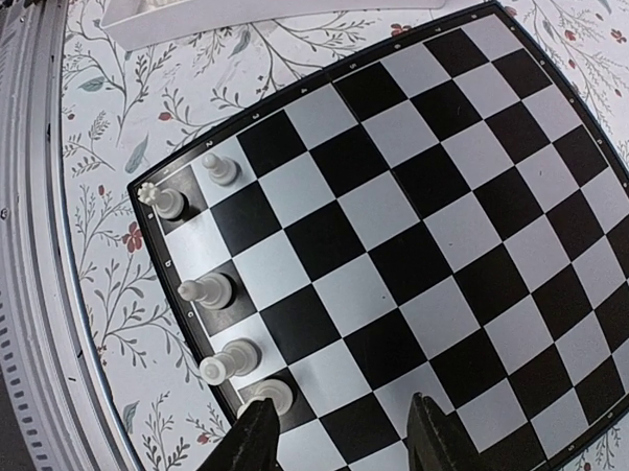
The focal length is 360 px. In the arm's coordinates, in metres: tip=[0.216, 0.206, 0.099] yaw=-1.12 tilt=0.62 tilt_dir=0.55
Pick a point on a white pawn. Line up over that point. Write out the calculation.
White pawn: pixel (240, 354)
Where the gripper would land: (350, 365)
Gap right in the picture ~ -0.053 m
Gap up in the picture ~ 0.006 m
Picture right, in the arm's axes = (cos(yaw), sin(yaw)) = (cos(-1.12), sin(-1.12)) = (0.436, -0.900)
Picture up, in the arm's axes = (-sin(yaw), cos(yaw)) = (0.900, 0.436)
Move = gap right * picture right + gap up * picture up = -0.053 * (0.436, -0.900) + 0.006 * (0.900, 0.436) = (-0.018, 0.050) m
Target = tip + move = (0.216, 0.206) + (-0.018, 0.050) = (0.198, 0.256) m
Length of the move = sqrt((-0.018)**2 + 0.050**2) = 0.053 m
Lined up already (within 0.02 m)? 0.053 >= 0.02, so no
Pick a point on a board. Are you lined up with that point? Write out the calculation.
Board: pixel (433, 229)
Where the gripper would land: (350, 365)
Gap right in the picture ~ 0.043 m
Gap up in the picture ~ 0.067 m
Picture right, in the arm's axes = (cos(yaw), sin(yaw)) = (cos(-1.12), sin(-1.12)) = (0.436, -0.900)
Picture up, in the arm's axes = (-sin(yaw), cos(yaw)) = (0.900, 0.436)
Move = gap right * picture right + gap up * picture up = 0.043 * (0.436, -0.900) + 0.067 * (0.900, 0.436) = (0.079, -0.009) m
Target = tip + move = (0.216, 0.206) + (0.079, -0.009) = (0.295, 0.197) m
Length of the move = sqrt(0.079**2 + (-0.009)**2) = 0.080 m
Lined up (within 0.02 m)? 0.080 >= 0.02, so no
